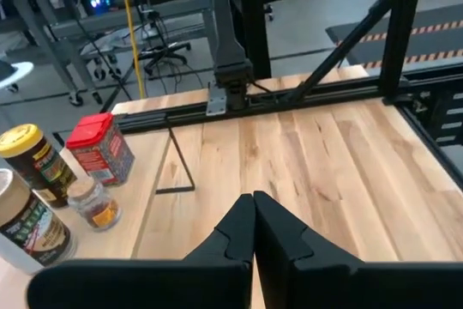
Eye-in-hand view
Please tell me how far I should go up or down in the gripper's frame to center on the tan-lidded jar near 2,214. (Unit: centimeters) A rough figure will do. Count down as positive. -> 7
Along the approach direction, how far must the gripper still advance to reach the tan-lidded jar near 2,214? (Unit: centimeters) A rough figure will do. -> 11
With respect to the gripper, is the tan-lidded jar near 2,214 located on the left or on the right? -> left
